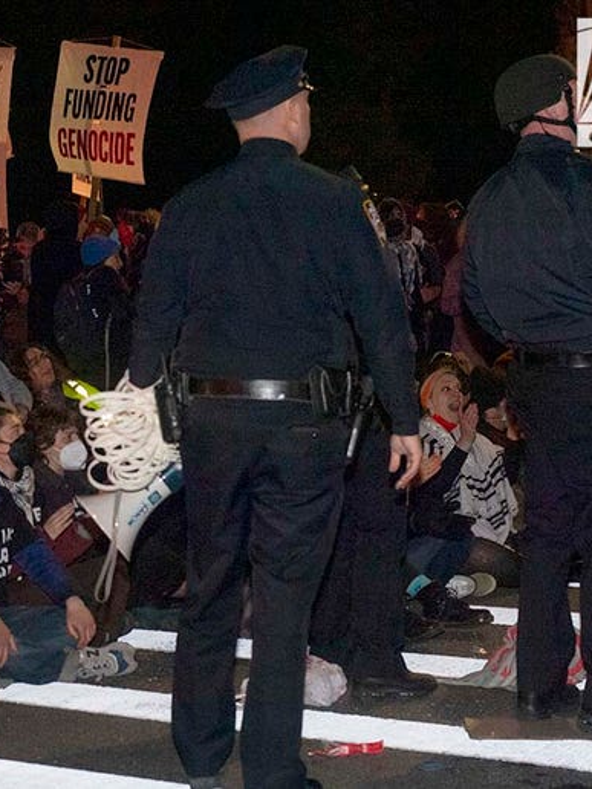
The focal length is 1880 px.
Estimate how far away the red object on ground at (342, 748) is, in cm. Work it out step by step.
Edge pixels: (308, 750), (385, 748)
True span ≈ 26.4 cm
Apparent span = √((385 − 308)² + (750 − 748)²) = 77 px
Distance from the camera = focal length × true span ÷ apparent span = 1880 × 26.4 ÷ 77 = 644.6 cm
